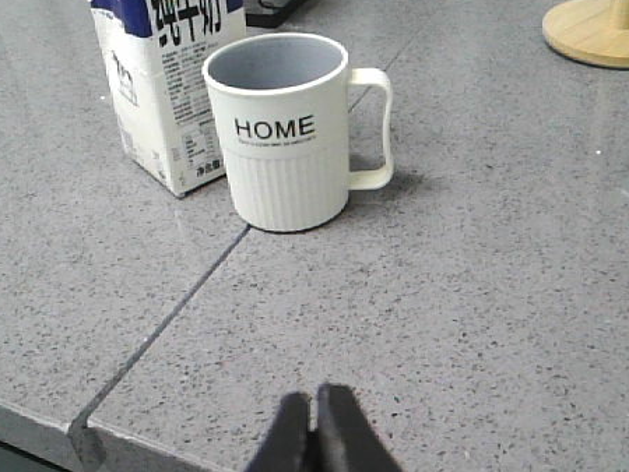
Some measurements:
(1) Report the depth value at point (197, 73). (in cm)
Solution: Estimated at 42.2 centimeters.
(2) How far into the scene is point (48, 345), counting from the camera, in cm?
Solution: 36.4 centimeters or so.
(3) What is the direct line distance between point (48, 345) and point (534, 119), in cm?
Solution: Best guess: 36.5 centimeters.
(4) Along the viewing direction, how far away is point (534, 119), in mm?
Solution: Close to 510 millimeters.
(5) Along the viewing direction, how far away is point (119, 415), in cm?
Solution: 32.3 centimeters from the camera.
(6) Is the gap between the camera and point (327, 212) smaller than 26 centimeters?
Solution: nope
